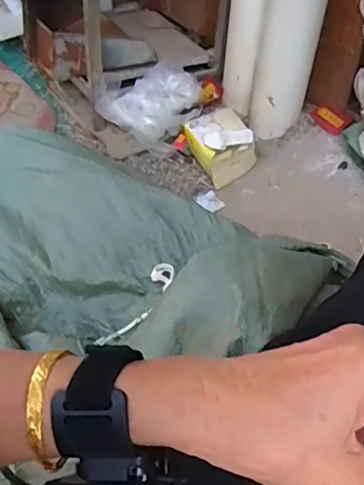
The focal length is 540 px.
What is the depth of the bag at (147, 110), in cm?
117.8
